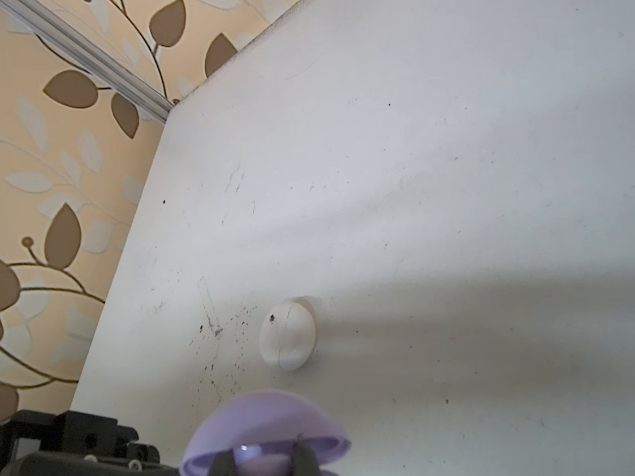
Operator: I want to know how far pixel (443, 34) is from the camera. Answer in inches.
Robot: 13.1 in
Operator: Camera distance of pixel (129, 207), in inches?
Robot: 28.5 in
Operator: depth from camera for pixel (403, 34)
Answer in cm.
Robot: 36.6 cm
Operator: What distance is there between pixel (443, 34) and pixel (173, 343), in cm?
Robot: 38.2 cm
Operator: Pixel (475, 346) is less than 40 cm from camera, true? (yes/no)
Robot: yes
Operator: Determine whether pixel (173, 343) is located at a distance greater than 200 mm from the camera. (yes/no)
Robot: yes
